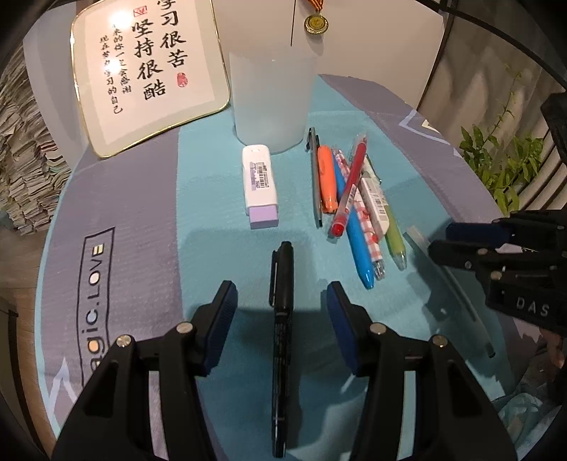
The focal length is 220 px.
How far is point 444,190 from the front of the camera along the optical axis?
0.201 metres

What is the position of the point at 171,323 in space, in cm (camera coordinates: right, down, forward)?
(-7.1, 5.8, 11.5)

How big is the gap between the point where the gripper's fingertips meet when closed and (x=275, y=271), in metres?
0.012

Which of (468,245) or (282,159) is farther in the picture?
(282,159)

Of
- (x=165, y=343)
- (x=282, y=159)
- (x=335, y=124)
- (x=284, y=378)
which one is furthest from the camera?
(x=335, y=124)

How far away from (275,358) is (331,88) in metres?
0.395

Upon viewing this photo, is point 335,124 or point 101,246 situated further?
point 335,124

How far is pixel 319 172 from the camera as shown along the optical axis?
178mm

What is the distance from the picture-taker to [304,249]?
0.151 m

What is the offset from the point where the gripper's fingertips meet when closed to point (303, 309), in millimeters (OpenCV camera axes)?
(12, 13, -2)

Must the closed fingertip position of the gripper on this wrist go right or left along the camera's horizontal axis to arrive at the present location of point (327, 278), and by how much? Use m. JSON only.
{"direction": "right", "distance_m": 0.029}

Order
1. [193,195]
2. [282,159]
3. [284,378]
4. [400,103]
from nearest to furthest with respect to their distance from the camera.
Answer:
[284,378] < [193,195] < [282,159] < [400,103]

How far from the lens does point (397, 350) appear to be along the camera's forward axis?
0.202ft

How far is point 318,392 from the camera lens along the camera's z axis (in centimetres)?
10.0

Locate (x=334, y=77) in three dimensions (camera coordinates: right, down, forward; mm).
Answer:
(104, -324, 363)

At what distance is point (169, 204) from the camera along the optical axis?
0.538 feet

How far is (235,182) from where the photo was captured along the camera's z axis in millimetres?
180

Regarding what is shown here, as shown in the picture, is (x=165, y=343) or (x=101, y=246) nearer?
(x=165, y=343)

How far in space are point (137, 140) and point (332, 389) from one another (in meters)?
0.308

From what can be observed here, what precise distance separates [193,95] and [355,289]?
0.274 metres

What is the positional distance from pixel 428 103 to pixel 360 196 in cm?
86.1

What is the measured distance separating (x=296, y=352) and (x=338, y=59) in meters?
0.700

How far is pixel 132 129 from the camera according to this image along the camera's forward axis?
0.634 ft

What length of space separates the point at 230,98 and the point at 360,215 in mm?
233

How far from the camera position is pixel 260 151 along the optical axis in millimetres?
176

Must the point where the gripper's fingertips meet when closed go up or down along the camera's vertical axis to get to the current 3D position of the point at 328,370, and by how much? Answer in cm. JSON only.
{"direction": "down", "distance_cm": 4.7}

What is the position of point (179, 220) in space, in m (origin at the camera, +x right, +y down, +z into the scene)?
(-0.083, -0.009, 0.157)
